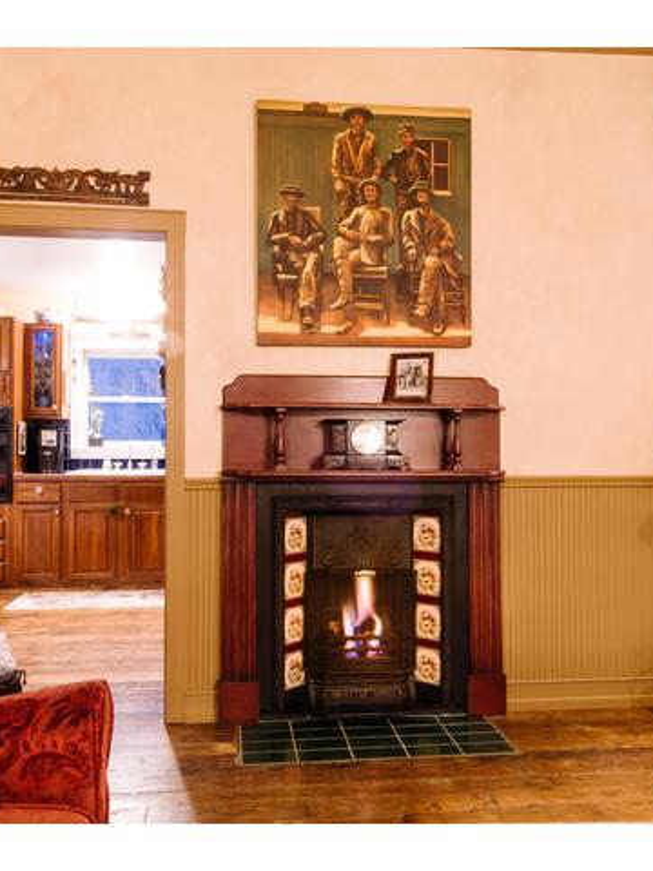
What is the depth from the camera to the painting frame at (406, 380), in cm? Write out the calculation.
Opposite edges: (409, 351), (409, 402)
True size across the line of sight ~ 23.2 cm
Size in the image = 402 - 351 = 51 px
Focal length ~ 740 px
Distance from the camera = focal length * true size / size in the image = 740 * 23.2 / 51 = 336.6 cm
